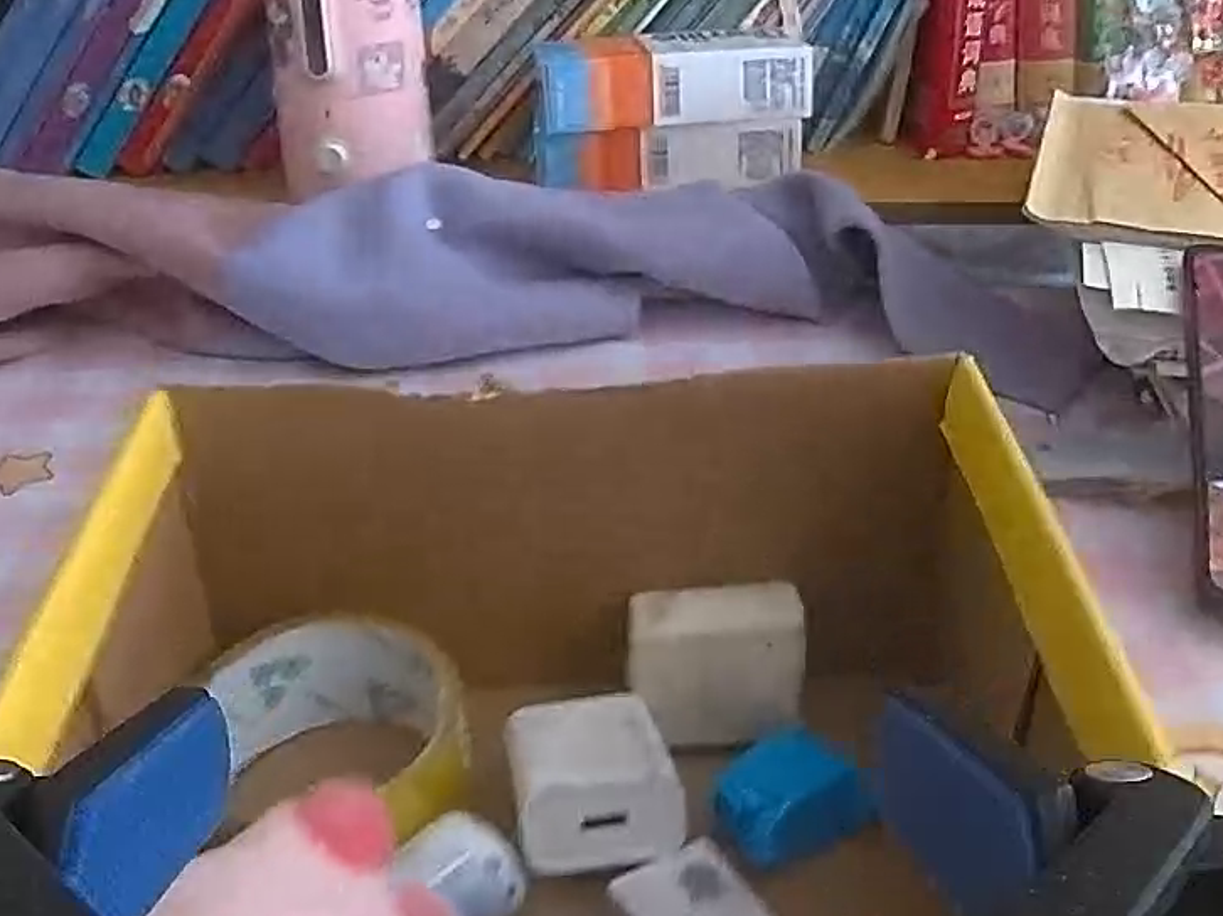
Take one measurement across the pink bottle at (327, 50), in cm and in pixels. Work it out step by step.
Real size ≈ 8.0 cm
Endpoints: (270, 56), (421, 41)
Size in the image = sqrt((421 - 270)^2 + (56 - 41)^2) = 152 px
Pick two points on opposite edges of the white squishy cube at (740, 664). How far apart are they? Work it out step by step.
Real size ≈ 5.3 cm
Endpoints: (628, 673), (804, 660)
Size in the image = sqrt((804 - 628)^2 + (673 - 660)^2) = 176 px
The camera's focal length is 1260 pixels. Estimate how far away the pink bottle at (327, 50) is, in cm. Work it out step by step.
Depth = focal length * real size / size in the image = 1260 * 8.0 / 152 = 66.3 cm
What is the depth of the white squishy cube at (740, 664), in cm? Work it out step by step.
Depth = focal length * real size / size in the image = 1260 * 5.3 / 176 = 37.9 cm
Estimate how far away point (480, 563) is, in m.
0.384
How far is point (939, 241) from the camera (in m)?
0.650
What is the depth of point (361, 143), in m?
0.655
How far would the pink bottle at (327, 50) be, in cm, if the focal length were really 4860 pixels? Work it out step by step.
Depth = focal length * real size / size in the image = 4860 * 8.0 / 152 = 255.8 cm
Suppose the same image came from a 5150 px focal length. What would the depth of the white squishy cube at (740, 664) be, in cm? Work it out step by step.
Depth = focal length * real size / size in the image = 5150 * 5.3 / 176 = 155.1 cm
